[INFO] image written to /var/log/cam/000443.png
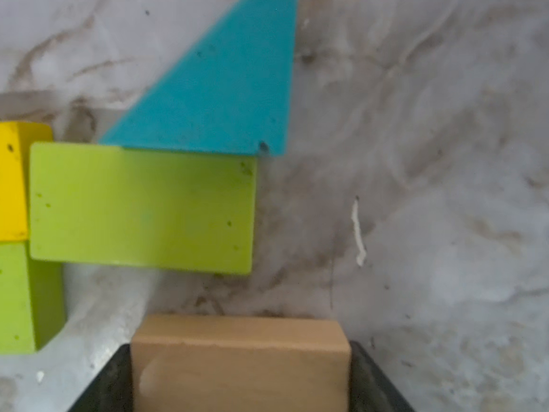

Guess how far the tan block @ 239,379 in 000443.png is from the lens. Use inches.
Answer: 3.4 inches
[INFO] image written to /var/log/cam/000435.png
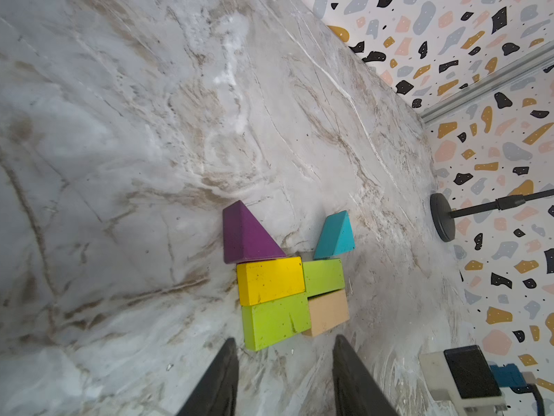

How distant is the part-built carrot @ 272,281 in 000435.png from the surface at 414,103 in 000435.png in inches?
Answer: 28.4 inches
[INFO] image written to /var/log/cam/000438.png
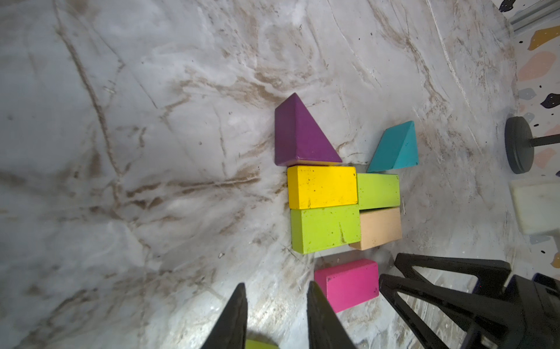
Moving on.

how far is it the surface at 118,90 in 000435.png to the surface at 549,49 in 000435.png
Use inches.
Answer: 33.7 inches
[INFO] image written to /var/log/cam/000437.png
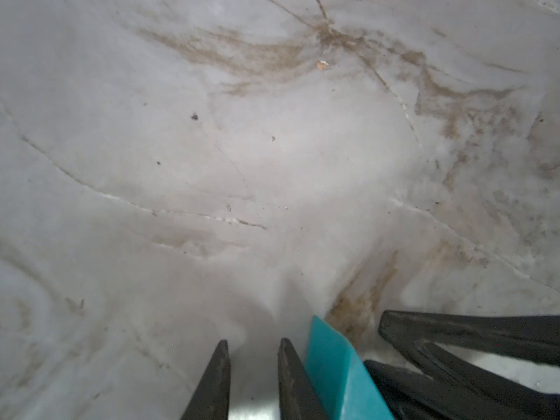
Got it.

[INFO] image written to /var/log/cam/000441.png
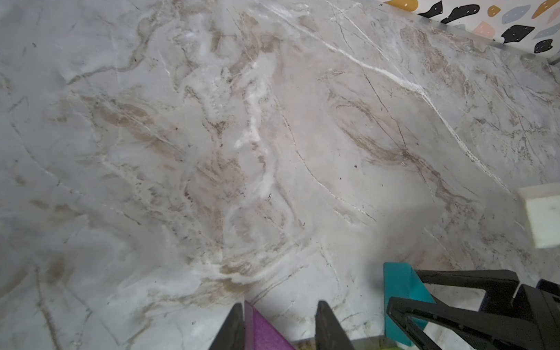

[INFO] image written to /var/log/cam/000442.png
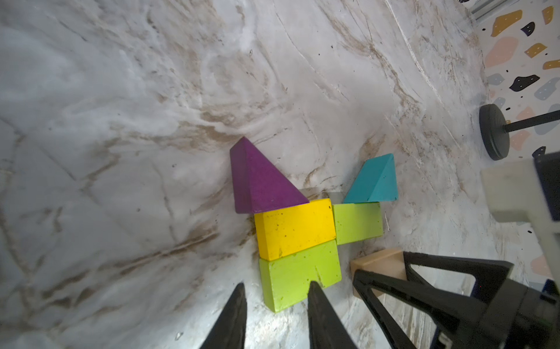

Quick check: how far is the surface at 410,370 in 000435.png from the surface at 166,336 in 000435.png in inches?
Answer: 13.4 inches
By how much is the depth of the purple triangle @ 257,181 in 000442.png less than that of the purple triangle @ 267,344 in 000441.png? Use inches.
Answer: 1.2 inches
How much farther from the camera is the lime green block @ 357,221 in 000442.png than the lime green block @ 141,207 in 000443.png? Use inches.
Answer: 3.4 inches
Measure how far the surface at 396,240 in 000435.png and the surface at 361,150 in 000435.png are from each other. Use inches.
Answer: 6.0 inches
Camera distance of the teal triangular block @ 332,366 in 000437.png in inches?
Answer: 3.3 inches
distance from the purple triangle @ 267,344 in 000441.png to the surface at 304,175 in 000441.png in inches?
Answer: 5.0 inches
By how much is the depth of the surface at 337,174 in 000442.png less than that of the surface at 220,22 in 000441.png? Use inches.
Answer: 1.9 inches
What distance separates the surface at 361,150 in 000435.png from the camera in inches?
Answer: 14.9 inches
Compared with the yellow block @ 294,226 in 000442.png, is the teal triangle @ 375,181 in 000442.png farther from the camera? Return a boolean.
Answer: true
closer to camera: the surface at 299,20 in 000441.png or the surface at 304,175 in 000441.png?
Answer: the surface at 304,175 in 000441.png
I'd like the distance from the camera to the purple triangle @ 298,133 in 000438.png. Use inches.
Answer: 4.9 inches
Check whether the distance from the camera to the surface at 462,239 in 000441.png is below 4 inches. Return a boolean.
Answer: false
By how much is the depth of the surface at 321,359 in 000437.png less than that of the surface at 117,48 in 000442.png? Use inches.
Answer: 0.8 inches
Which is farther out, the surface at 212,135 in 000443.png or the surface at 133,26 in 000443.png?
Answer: the surface at 133,26 in 000443.png
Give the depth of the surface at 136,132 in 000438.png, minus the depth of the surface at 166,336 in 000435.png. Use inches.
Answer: -1.5 inches
